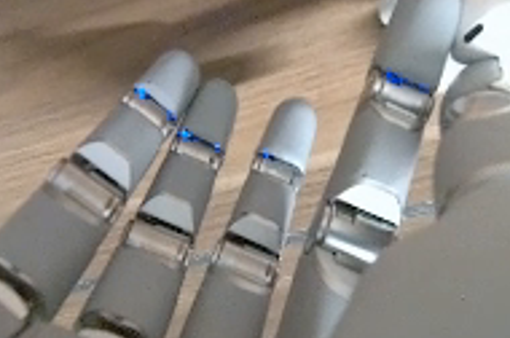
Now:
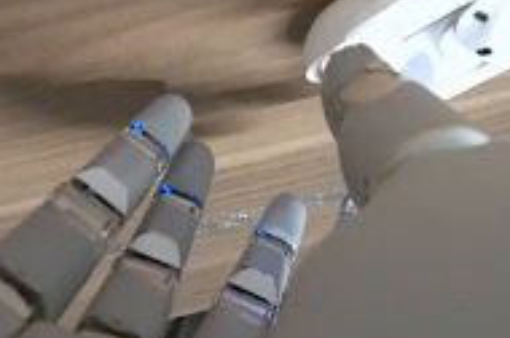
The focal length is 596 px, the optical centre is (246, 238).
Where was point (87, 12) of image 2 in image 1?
[168, 11]
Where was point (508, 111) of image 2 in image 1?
out of view
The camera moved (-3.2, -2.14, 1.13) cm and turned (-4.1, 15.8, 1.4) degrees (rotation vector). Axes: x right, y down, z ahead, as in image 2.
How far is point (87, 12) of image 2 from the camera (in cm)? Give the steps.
Match in image 1: (168, 11)
Lens distortion: small, but non-square pixels can throw off triangulation
Depth: about 14.7 cm
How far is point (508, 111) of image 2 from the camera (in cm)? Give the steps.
Match in image 1: out of view, so can't triangulate
Depth: about 26.7 cm
